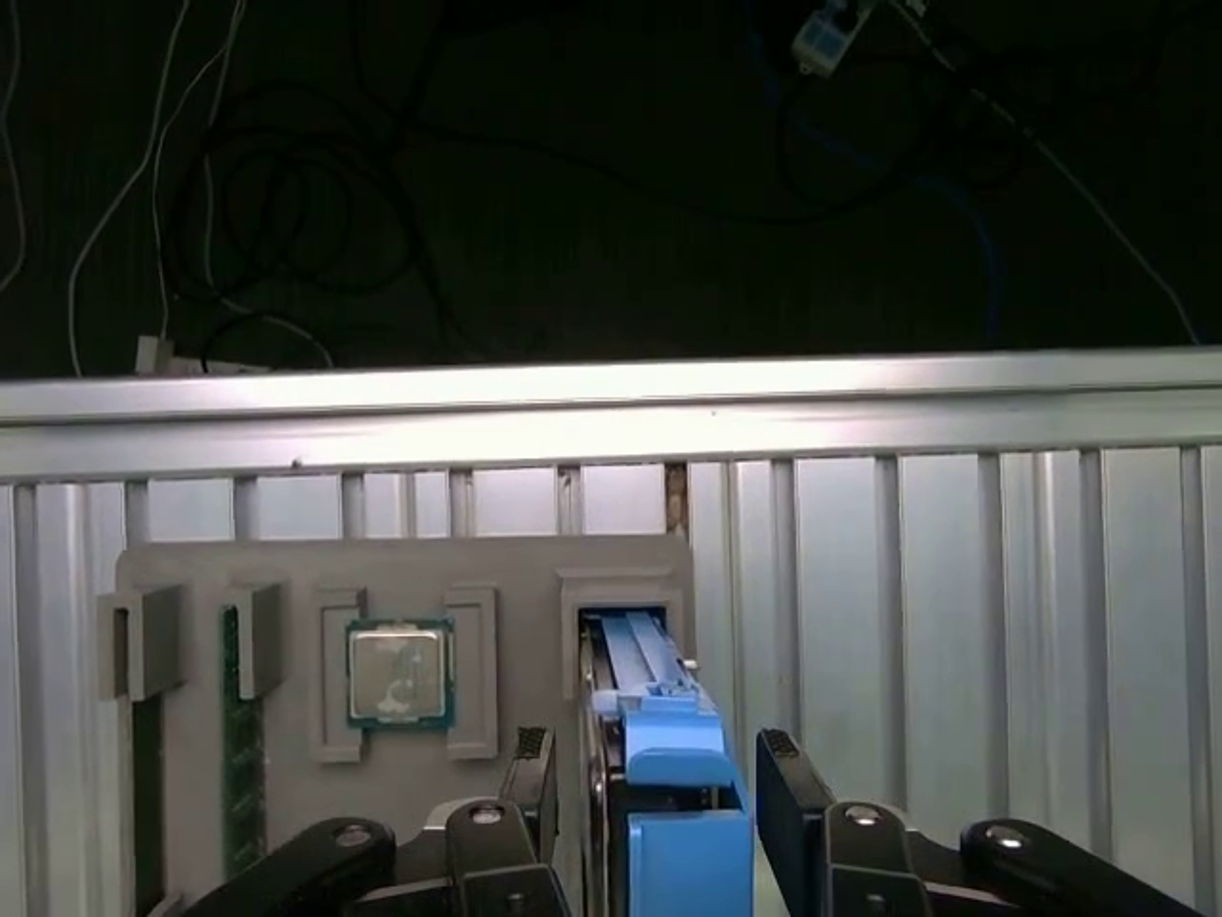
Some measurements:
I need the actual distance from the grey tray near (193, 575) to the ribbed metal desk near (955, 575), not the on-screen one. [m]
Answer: 0.276 metres.
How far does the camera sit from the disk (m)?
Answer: 0.127 metres.
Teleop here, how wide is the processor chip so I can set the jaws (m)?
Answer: 0.036 metres.
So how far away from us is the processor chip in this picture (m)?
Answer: 0.254 metres.
